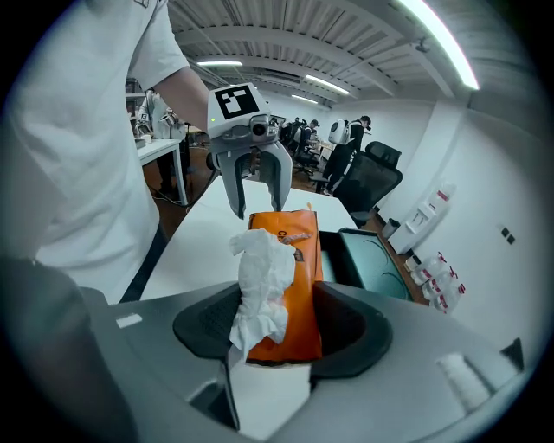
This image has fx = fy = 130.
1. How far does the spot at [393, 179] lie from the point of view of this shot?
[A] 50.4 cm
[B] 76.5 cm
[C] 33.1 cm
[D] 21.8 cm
B
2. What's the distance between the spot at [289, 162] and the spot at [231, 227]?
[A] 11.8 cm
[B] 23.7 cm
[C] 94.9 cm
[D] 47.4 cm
B
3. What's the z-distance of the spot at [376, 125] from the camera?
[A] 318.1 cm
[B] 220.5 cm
B
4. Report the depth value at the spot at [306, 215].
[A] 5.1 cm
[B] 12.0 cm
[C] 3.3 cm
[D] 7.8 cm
B
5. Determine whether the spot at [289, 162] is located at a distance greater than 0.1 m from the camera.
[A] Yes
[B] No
A
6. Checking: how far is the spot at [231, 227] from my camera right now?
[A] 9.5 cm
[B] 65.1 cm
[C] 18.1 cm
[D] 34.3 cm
D
